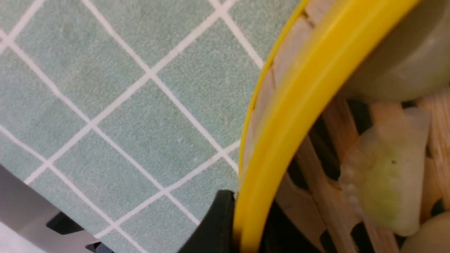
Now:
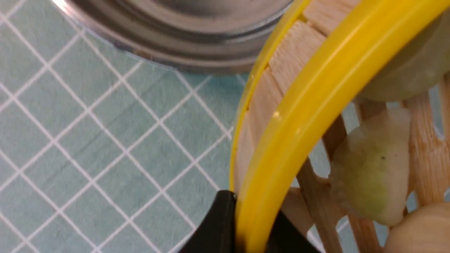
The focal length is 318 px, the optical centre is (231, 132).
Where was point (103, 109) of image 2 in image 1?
out of view
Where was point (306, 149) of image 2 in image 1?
moved
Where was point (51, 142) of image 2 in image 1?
out of view
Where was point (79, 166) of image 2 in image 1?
out of view
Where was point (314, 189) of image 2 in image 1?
moved
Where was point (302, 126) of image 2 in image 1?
moved
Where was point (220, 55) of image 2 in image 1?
out of view
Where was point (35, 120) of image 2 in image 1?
out of view
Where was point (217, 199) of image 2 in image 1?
on the gripper
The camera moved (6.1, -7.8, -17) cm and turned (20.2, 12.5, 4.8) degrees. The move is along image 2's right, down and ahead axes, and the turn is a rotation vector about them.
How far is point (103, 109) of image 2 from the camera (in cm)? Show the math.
Match in image 1: out of view, so can't triangulate
Depth ≈ 27.9 cm
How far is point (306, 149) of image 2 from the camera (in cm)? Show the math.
Match in image 1: it moved, so can't triangulate
Depth ≈ 6.5 cm
